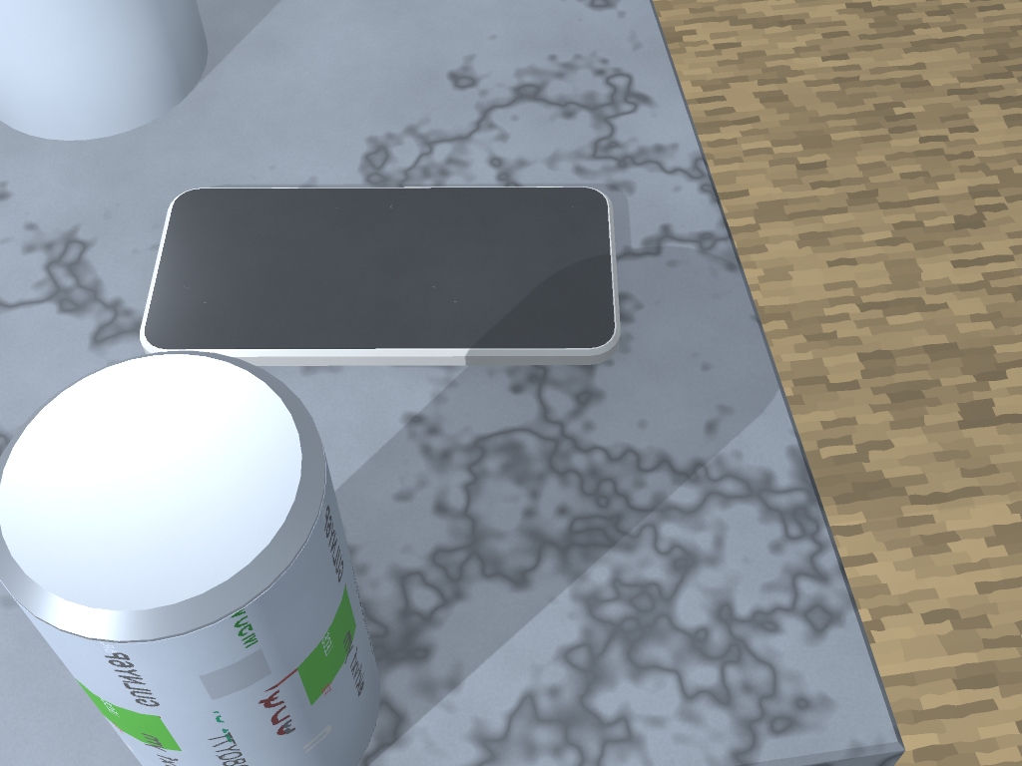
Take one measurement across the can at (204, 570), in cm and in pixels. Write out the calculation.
Physical size ≈ 6.3 cm
Edge pixels: (26, 614), (344, 536)
Apparent size = √((344 - 26)² + (614 - 536)²) = 327 px
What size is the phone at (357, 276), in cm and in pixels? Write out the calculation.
Physical size ≈ 15.8 cm
Edge pixels: (151, 277), (616, 275)
Apparent size = √((616 - 151)² + (277 - 275)²) = 465 px
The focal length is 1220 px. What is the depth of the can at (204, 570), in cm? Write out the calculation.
Depth = focal length × physical size / apparent size = 1220 × 6.3 / 327 = 23.5 cm
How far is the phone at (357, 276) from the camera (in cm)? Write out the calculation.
Depth = focal length × physical size / apparent size = 1220 × 15.8 / 465 = 41.5 cm
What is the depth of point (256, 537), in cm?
22.7
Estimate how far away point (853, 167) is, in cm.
167.6
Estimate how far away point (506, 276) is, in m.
0.414
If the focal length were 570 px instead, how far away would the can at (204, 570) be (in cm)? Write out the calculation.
Depth = focal length × physical size / apparent size = 570 × 6.3 / 327 = 11.0 cm
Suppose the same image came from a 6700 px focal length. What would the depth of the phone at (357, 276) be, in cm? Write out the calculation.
Depth = focal length × physical size / apparent size = 6700 × 15.8 / 465 = 227.7 cm
